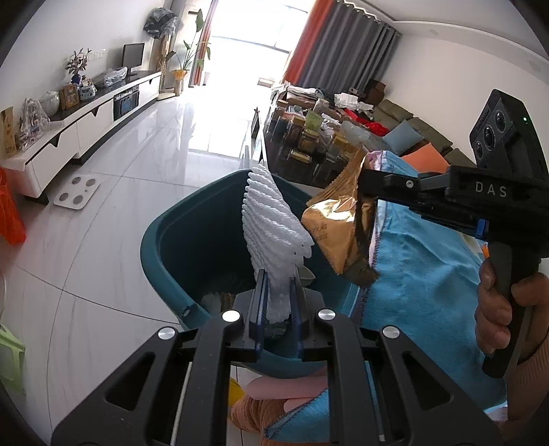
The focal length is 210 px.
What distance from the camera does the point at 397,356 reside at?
1.91 inches

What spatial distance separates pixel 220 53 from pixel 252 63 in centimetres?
61.5

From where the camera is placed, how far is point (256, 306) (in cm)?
8.3

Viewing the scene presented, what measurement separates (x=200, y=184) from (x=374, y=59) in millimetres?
3665

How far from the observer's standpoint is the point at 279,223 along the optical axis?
0.413 feet

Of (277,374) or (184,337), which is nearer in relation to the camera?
(184,337)

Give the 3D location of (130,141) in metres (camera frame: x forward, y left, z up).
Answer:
(1.319, 1.190, 0.643)

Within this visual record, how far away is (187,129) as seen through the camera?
1720 millimetres

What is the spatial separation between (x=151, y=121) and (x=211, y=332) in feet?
7.32

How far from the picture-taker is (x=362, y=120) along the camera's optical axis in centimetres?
230.4

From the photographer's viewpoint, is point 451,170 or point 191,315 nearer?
point 451,170

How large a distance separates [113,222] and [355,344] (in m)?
1.14

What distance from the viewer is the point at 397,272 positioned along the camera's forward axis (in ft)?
0.51

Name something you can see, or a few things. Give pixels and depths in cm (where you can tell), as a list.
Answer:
- wrapper (329, 223): 13.0 cm
- teal bin (178, 237)
- white foam net (271, 220)

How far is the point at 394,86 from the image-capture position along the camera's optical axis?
2.55 metres

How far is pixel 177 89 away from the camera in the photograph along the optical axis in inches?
90.42

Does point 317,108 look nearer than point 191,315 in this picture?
No

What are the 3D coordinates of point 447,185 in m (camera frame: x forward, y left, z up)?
(0.087, -0.094, 0.020)
